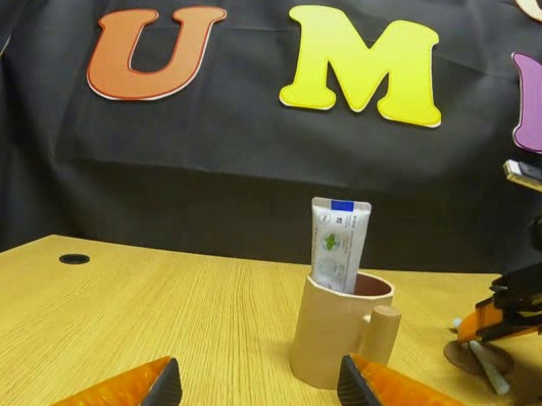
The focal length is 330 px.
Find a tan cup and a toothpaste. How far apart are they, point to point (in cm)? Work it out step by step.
Tan cup: pixel (348, 323), depth: about 23.0 cm
Toothpaste: pixel (339, 216), depth: about 23.5 cm
Difference in the image plane: about 9.1 cm
Depth difference = 23.5 - 23.0 = 0.5 cm
Distance = sqrt(difference in the image plane^2 + depth difference^2) = sqrt(9.1^2 + 0.5^2) = 9.1 cm
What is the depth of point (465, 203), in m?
0.606
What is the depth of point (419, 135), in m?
0.577
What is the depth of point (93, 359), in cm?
22.8
